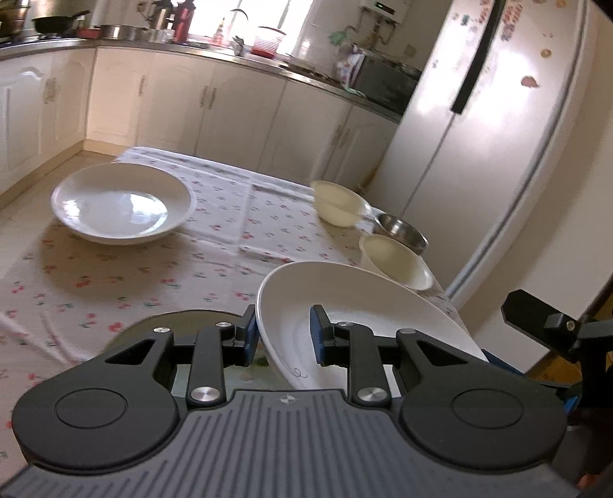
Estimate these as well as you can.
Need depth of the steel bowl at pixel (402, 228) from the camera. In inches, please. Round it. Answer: about 19 inches
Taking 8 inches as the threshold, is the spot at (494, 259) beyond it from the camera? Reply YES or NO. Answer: YES
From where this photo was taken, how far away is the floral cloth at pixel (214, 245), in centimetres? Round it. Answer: about 33 centimetres
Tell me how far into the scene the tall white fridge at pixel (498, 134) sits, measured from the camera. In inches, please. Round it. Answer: about 21 inches
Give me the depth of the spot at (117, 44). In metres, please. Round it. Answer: about 1.05 metres
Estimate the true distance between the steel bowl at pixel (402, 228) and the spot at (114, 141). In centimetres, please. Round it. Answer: about 167 centimetres
